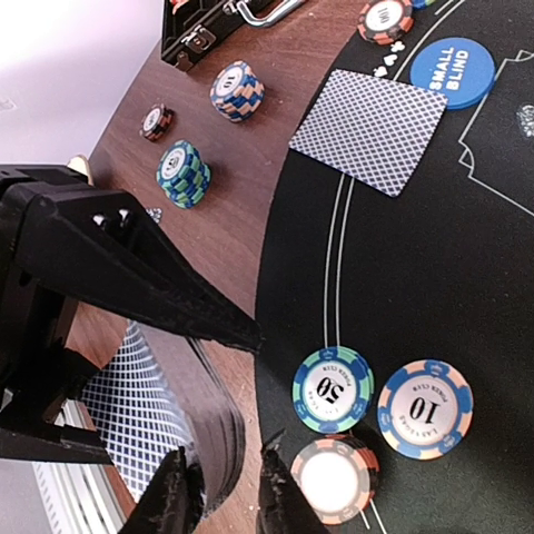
Query: camera image wise should i go up or down to be aiming at the blue disc seen at <454, 67>
Result: up
Query: Side offset from my fingertips to the blue disc seen at <454, 67>? (in centimeters)
Result: 12.2 right
Query: Along the approach axis only, how far from the fingertips to the blue disc seen at <454, 67>? (in centimeters) Just the number.
Result: 11.8
